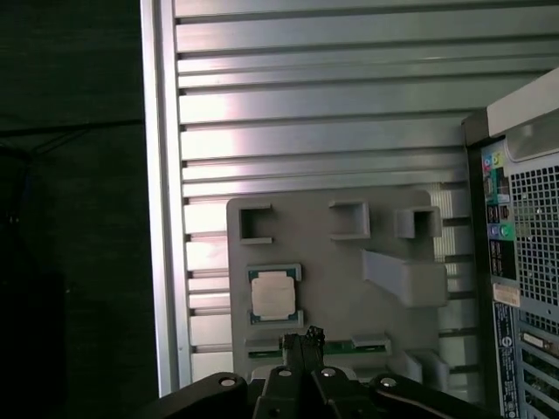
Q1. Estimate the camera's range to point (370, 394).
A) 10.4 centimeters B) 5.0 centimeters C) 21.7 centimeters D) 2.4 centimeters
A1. A) 10.4 centimeters

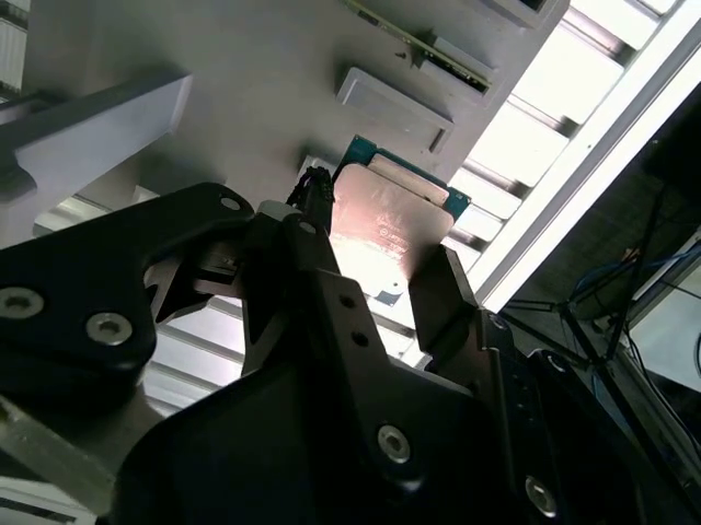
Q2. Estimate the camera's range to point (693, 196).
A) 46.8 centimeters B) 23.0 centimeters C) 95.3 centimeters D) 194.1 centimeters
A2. C) 95.3 centimeters

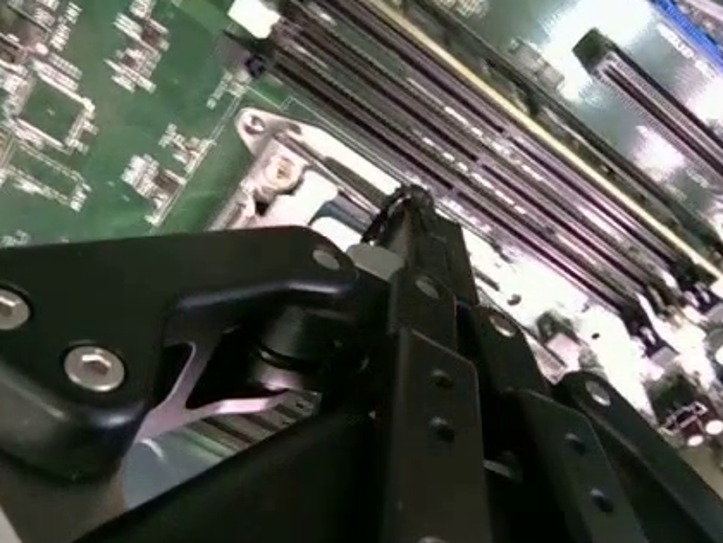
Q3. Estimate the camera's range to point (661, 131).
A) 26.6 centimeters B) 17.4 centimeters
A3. B) 17.4 centimeters

